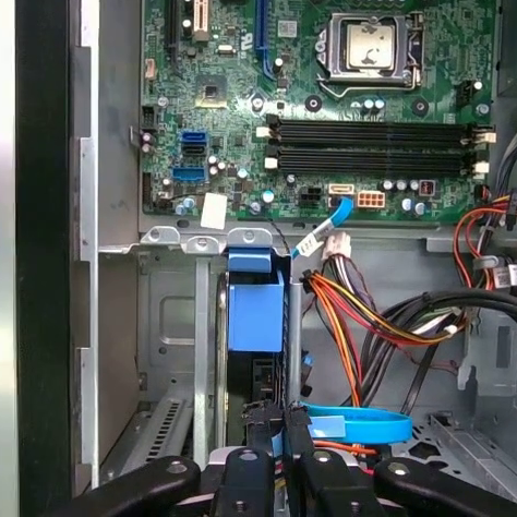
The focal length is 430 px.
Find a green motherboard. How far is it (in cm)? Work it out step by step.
Pixel: (291, 103)
Edges: (142, 101), (490, 109)
Span in pixels = √((490 − 142)² + (109 − 101)²) = 348 px
Physical span ≈ 24.6 cm
Distance = focal length × physical span / span in pixels = 430 × 24.6 / 348 = 30.4 cm
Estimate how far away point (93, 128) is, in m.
0.16
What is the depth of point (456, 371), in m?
0.33
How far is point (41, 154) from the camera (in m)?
0.15
